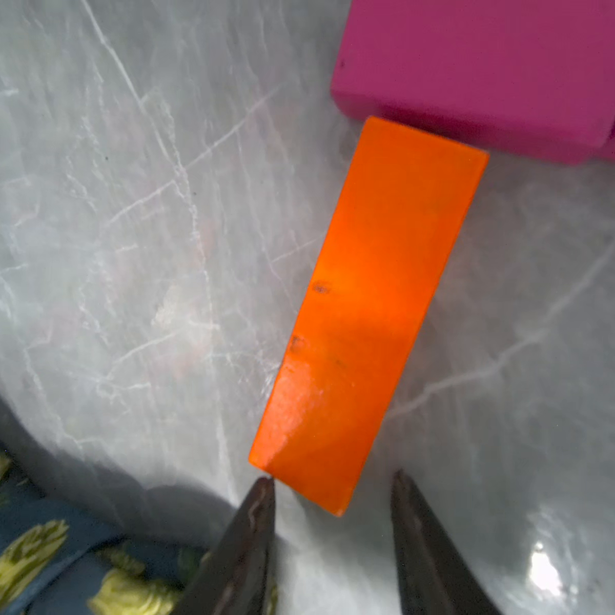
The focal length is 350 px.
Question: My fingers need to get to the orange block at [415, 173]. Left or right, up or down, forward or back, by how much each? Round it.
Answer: right 0.02 m, then up 0.08 m, then forward 0.02 m

